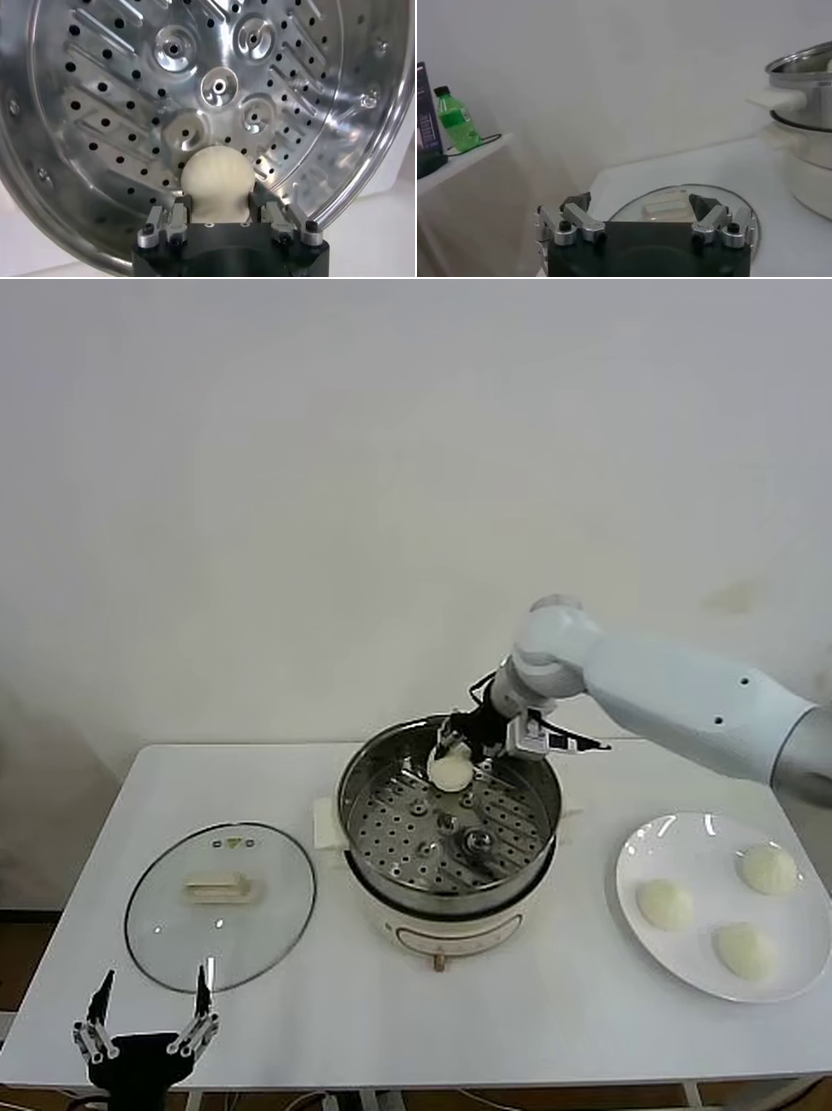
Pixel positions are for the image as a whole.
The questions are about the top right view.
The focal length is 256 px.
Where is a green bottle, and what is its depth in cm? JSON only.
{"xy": [457, 119], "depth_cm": 62.6}
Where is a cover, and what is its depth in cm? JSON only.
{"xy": [677, 205], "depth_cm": 42.8}
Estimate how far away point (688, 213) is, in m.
0.420
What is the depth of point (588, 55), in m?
0.709
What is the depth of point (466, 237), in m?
1.063
